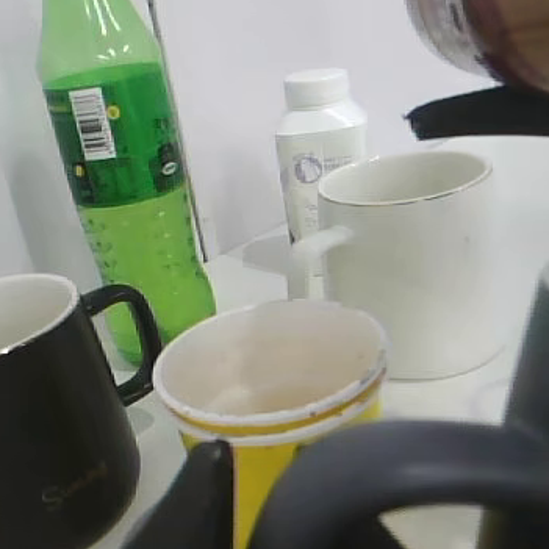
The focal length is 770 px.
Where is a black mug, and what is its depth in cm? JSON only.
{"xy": [0, 404], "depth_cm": 26.2}
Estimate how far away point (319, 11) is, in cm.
60.5
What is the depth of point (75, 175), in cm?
38.4
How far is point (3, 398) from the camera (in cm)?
26.2
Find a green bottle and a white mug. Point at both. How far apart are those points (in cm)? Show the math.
Green bottle: at (102, 58), depth: about 36.4 cm
White mug: at (404, 240), depth: about 33.9 cm
Offset across the image: about 16.3 cm
Depth offset = 36.4 - 33.9 = 2.5 cm
Straight-line distance = sqrt(offset across the image^2 + depth offset^2) = sqrt(16.3^2 + 2.5^2) = 16.5 cm
